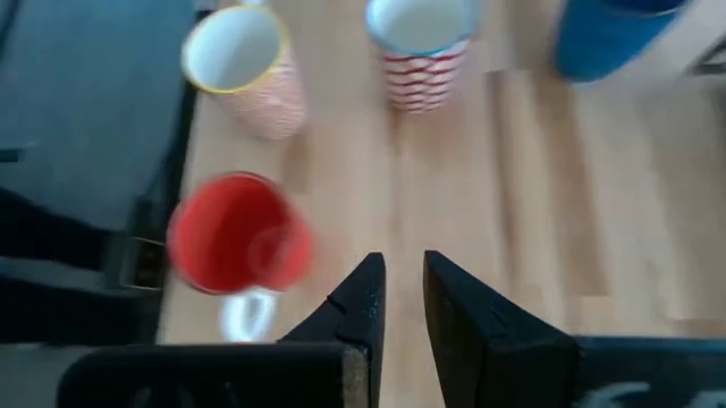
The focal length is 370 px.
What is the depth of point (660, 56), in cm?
37.0
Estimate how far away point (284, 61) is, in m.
0.29
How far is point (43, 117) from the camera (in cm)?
151.5
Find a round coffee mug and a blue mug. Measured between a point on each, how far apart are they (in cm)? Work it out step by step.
Round coffee mug: pixel (238, 239), depth ≈ 32.2 cm
Blue mug: pixel (608, 27), depth ≈ 29.0 cm
Gap across the image ≈ 34.9 cm
Depth gap = 32.2 - 29.0 = 3.2 cm
Straight-line distance = √(gap across the image² + depth gap²) = √(34.9² + 3.2²) = 35.0 cm
